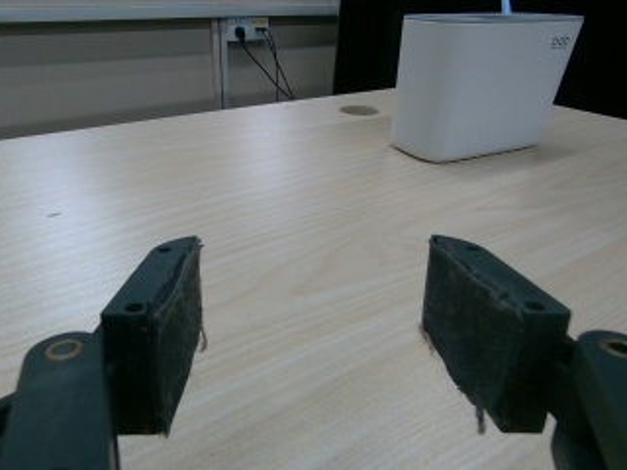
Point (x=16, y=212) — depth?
26.4 cm.
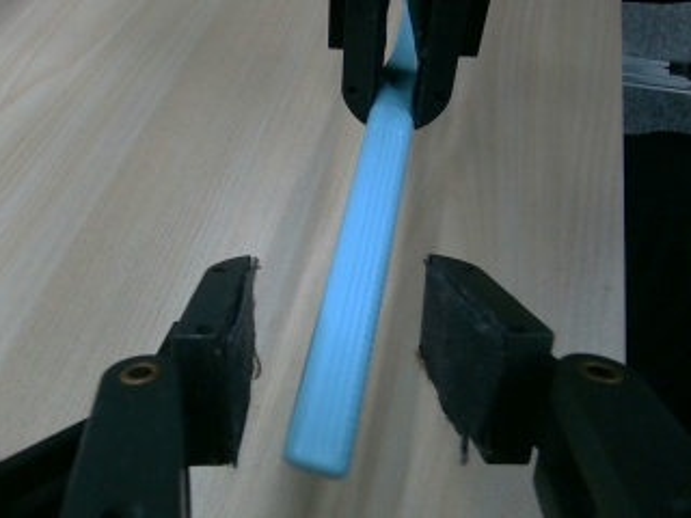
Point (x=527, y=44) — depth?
21.9 cm.
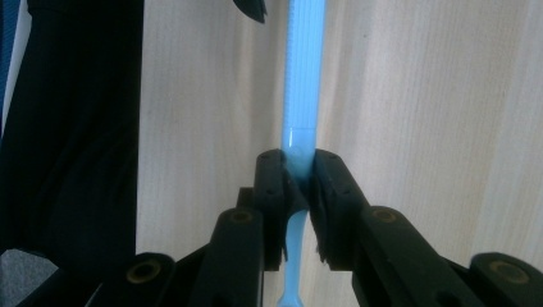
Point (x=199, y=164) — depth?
15.5 cm.
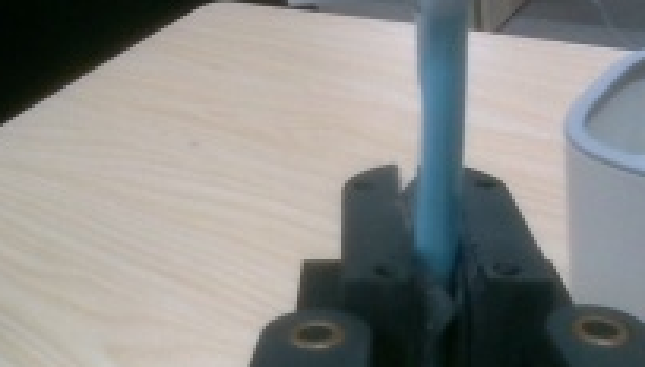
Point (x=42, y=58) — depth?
129.3 cm.
